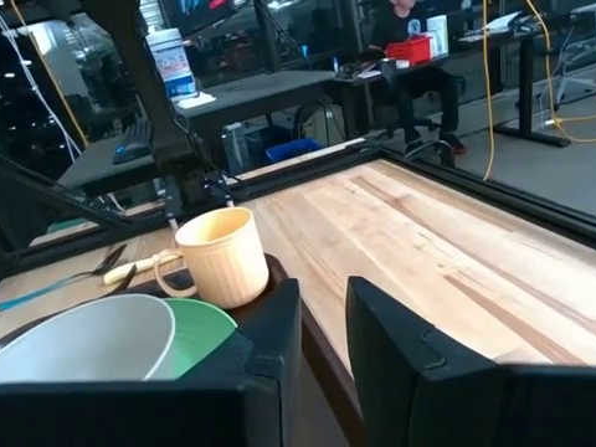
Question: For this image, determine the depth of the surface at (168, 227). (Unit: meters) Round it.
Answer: From the lens, the surface at (168, 227) is about 0.72 m away.

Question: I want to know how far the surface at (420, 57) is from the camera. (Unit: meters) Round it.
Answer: Looking through the camera, the surface at (420, 57) is about 2.61 m away.

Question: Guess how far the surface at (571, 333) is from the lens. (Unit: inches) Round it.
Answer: The surface at (571, 333) has a depth from the camera of 13 in.

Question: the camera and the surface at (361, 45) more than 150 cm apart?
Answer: Yes

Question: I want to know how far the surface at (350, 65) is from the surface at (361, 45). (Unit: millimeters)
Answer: The vector from the surface at (350, 65) to the surface at (361, 45) has a length of 232 mm.

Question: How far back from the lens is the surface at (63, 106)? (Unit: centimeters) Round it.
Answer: The z-distance from the camera to the surface at (63, 106) is 329 cm.

